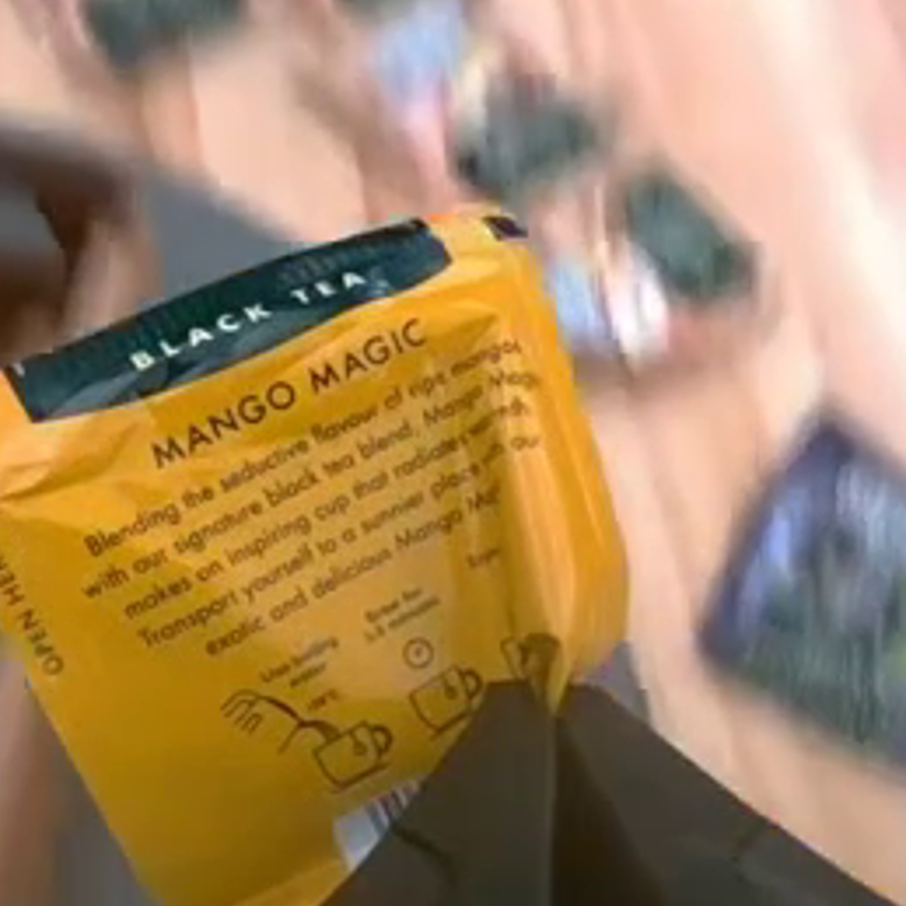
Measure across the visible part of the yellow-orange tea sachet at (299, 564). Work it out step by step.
Real size ≈ 5.6 cm
Endpoints: (46, 708), (578, 406)
Size in the image = √((578 - 46)² + (708 - 406)²) = 612 px
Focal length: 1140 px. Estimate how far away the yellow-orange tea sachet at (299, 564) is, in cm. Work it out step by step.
Distance from the camera = focal length × real size / size in the image = 1140 × 5.6 / 612 = 10.4 cm
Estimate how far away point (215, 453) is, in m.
0.099
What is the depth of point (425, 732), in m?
0.106
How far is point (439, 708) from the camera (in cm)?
10.6
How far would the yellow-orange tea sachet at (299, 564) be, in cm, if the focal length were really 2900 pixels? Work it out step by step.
Distance from the camera = focal length × real size / size in the image = 2900 × 5.6 / 612 = 26.5 cm
